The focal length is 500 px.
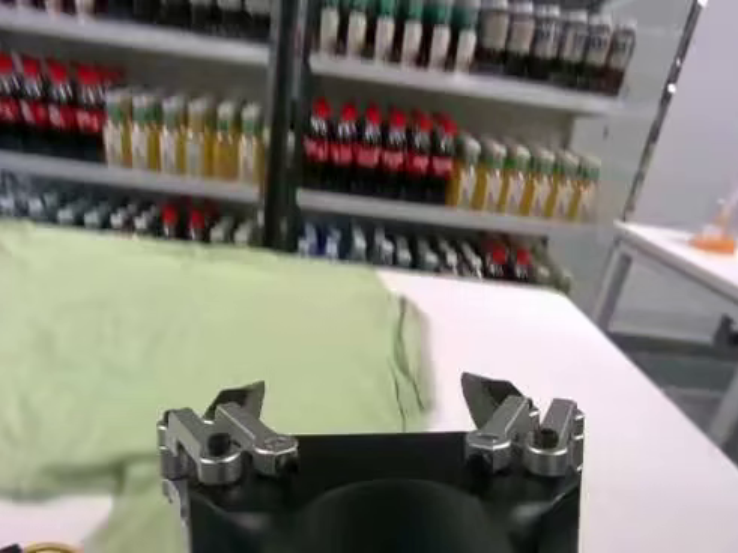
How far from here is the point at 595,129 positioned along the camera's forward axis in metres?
1.417

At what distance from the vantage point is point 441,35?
1130 millimetres

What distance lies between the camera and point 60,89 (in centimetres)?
106.1

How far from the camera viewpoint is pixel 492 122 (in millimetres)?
1301

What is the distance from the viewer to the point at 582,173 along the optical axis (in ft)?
4.153

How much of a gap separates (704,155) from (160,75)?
214.0cm

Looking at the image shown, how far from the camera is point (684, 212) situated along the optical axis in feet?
7.273

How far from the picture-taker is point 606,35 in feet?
3.975

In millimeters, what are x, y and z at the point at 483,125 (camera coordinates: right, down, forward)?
(294, -390, 1300)

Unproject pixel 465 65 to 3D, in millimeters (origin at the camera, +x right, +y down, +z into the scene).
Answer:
(224, -493, 1173)

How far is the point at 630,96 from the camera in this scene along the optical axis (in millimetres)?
1363

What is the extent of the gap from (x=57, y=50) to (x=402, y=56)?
0.791 m

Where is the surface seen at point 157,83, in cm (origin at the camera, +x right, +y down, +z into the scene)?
(-50.6, -46.0, 117.4)

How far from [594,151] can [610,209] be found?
0.606ft

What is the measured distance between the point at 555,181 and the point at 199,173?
2.803 feet

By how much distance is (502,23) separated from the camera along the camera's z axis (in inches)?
45.91
